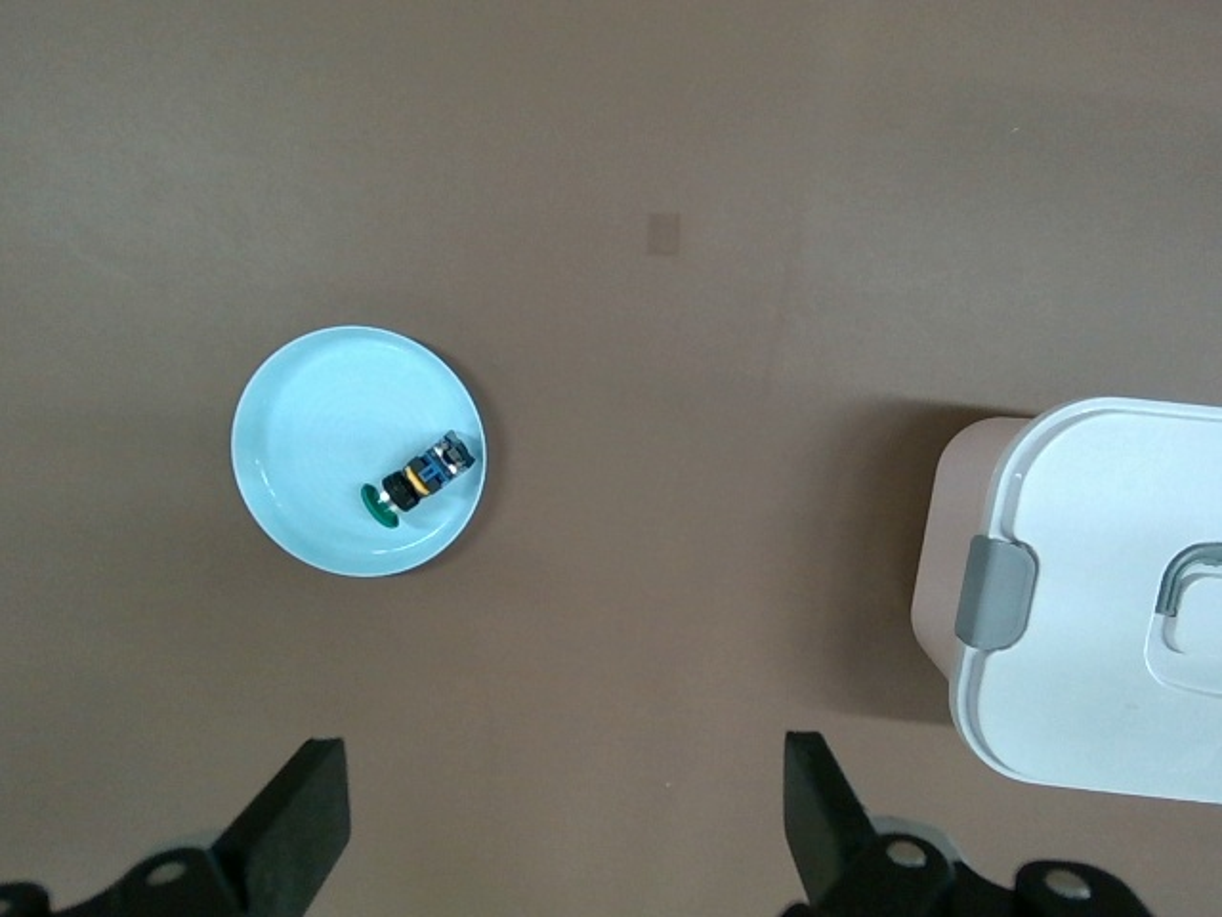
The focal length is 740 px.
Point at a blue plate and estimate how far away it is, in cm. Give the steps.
Location: (346, 402)
Opposite edges: (267, 360), (450, 542)
Span in pixels = √((450 - 267)² + (542 - 360)²) = 258 px
Physical span ≈ 18.5 cm
Distance = focal length × physical span / span in pixels = 740 × 18.5 / 258 = 53.1 cm
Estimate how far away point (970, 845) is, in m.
0.616
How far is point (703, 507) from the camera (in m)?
0.567
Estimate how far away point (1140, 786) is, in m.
0.440
